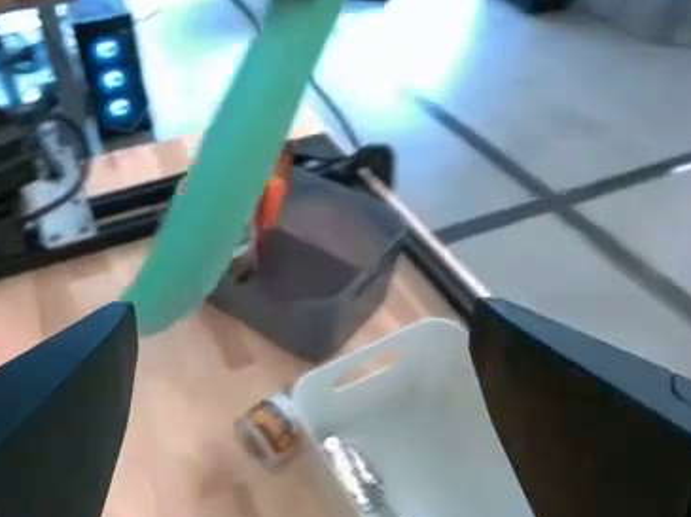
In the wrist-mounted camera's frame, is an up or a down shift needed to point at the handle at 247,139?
Up

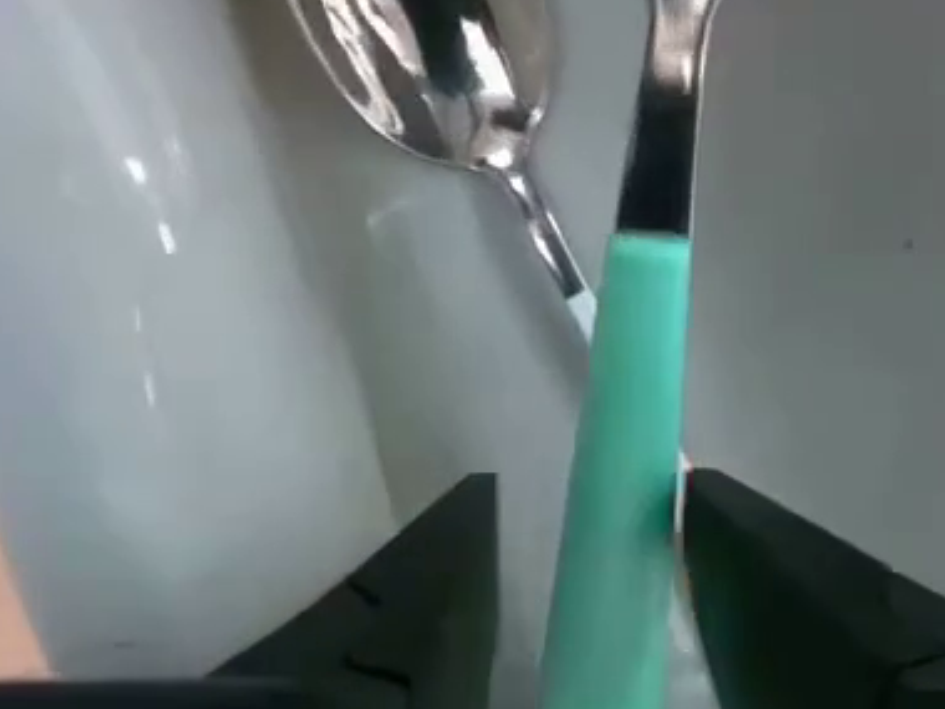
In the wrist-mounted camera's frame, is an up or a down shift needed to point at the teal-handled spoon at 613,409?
Up

